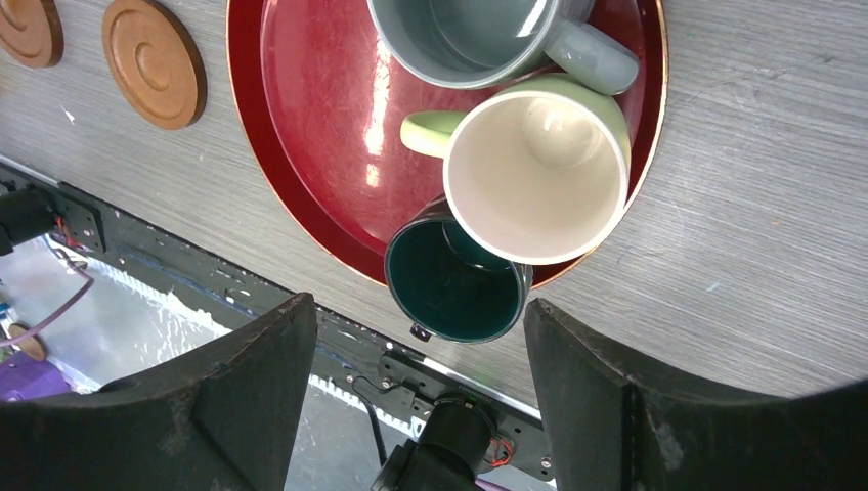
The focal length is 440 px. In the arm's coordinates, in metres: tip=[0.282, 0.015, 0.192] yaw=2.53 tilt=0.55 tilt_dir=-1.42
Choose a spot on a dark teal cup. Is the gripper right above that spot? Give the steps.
Dark teal cup: at (460, 288)
Spot straight below the gripper: (497, 201)
Error right in the picture ≈ -0.034 m
Error up in the picture ≈ -0.090 m
Picture right, in the arm's axes = (cos(yaw), sin(yaw)) = (cos(2.53), sin(2.53)) = (-0.819, 0.574)
Picture up, in the arm's axes = (-sin(yaw), cos(yaw)) = (-0.574, -0.819)
Move = error right × picture right + error up × picture up = -0.034 × (-0.819, 0.574) + (-0.090) × (-0.574, -0.819) = (0.080, 0.054) m
New position = tip + move = (0.282, 0.015) + (0.080, 0.054) = (0.362, 0.069) m
Length of the move = √(0.080² + 0.054²) = 0.097 m
Lined up (within 0.02 m)? 0.097 ≥ 0.02, so no
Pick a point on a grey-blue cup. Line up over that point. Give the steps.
Grey-blue cup: at (468, 43)
Spot straight below the gripper: (497, 201)
Error right in the picture ≈ -0.042 m
Error up in the picture ≈ 0.072 m
Picture right, in the arm's axes = (cos(yaw), sin(yaw)) = (cos(2.53), sin(2.53)) = (-0.819, 0.574)
Picture up, in the arm's axes = (-sin(yaw), cos(yaw)) = (-0.574, -0.819)
Move = error right × picture right + error up × picture up = -0.042 × (-0.819, 0.574) + 0.072 × (-0.574, -0.819) = (-0.007, -0.083) m
New position = tip + move = (0.282, 0.015) + (-0.007, -0.083) = (0.275, -0.068) m
Length of the move = √((-0.007)² + (-0.083)²) = 0.083 m
Lined up already (within 0.02 m)? 0.083 ≥ 0.02, so no
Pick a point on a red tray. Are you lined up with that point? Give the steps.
Red tray: at (314, 69)
Spot straight below the gripper: (497, 201)
Error right in the picture ≈ -0.166 m
Error up in the picture ≈ 0.052 m
Picture right, in the arm's axes = (cos(yaw), sin(yaw)) = (cos(2.53), sin(2.53)) = (-0.819, 0.574)
Picture up, in the arm's axes = (-sin(yaw), cos(yaw)) = (-0.574, -0.819)
Move = error right × picture right + error up × picture up = -0.166 × (-0.819, 0.574) + 0.052 × (-0.574, -0.819) = (0.106, -0.138) m
New position = tip + move = (0.282, 0.015) + (0.106, -0.138) = (0.388, -0.123) m
Length of the move = √(0.106² + (-0.138)²) = 0.174 m
Lined up (within 0.02 m)? 0.174 ≥ 0.02, so no
